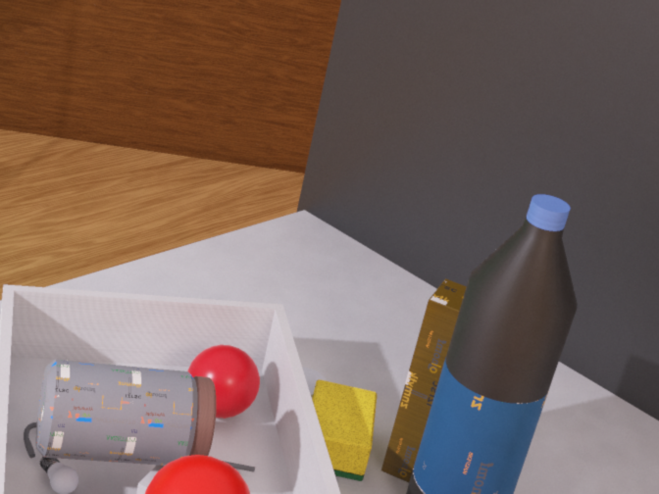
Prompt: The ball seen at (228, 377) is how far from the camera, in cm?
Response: I'd estimate 108.3cm.

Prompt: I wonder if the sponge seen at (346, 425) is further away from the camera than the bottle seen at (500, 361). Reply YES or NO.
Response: YES.

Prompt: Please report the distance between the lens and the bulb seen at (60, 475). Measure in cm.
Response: Close to 97.8cm.

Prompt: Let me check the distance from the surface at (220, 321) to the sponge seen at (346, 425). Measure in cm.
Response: approx 16.7cm

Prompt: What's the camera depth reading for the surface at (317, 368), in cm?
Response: Somewhere near 123.7cm.

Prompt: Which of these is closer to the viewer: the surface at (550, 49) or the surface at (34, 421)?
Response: The surface at (34, 421) is the nearer one.

